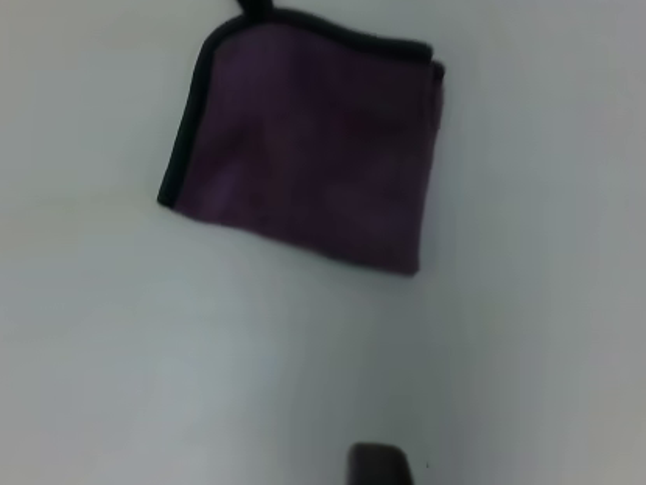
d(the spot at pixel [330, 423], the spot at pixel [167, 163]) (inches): 6
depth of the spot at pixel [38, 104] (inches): 18
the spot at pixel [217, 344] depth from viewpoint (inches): 17
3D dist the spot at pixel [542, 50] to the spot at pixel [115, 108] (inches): 8
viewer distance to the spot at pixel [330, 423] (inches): 17
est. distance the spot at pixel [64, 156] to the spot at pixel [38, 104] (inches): 1
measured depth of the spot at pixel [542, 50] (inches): 19
